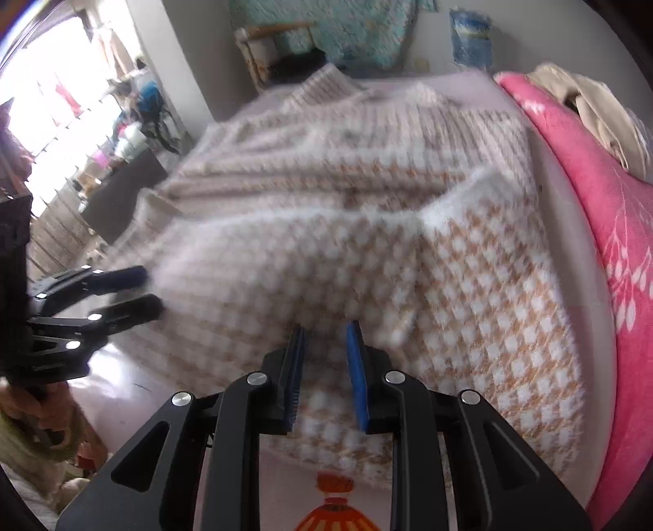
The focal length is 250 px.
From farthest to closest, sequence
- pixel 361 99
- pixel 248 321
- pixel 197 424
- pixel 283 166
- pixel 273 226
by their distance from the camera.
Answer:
pixel 361 99
pixel 283 166
pixel 273 226
pixel 248 321
pixel 197 424

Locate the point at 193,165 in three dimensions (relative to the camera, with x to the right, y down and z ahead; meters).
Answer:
(-0.173, -0.138, 0.277)

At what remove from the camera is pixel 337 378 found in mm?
120

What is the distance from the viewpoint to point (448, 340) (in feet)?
0.376

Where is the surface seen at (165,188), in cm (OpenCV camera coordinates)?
(-20.6, -10.5, 26.4)

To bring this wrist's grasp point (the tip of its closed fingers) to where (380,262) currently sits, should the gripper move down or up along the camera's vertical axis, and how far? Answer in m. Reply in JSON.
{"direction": "up", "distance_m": 0.041}

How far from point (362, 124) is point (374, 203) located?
121 mm

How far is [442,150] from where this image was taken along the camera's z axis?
192 millimetres

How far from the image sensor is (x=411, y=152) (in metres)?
0.195

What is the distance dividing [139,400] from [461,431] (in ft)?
0.777

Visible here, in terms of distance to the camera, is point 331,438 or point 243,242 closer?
point 331,438

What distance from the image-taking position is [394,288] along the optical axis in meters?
0.138

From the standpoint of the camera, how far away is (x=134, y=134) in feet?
3.133

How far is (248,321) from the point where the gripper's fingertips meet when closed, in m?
0.047

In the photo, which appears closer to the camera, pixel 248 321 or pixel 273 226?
pixel 248 321

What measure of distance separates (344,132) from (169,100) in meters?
1.752

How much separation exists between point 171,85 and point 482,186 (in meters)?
1.833

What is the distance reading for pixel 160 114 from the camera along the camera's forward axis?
4.334 feet

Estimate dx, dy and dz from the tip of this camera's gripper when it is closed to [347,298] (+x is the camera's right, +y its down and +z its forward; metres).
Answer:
(0.012, -0.020, 0.011)

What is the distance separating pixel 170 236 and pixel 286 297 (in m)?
0.156

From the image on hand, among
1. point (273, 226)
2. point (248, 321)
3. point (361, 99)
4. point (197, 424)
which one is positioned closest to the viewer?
point (197, 424)

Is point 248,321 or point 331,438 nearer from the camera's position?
point 331,438

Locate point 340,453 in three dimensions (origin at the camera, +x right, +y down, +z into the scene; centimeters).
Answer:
(0.8, 9.4, 10.3)

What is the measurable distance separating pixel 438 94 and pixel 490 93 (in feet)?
0.470

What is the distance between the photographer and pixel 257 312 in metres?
0.141

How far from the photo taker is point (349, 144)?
0.215 meters

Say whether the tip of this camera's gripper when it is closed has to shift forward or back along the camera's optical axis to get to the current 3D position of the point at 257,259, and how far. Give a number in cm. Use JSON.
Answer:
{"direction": "forward", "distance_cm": 2.6}
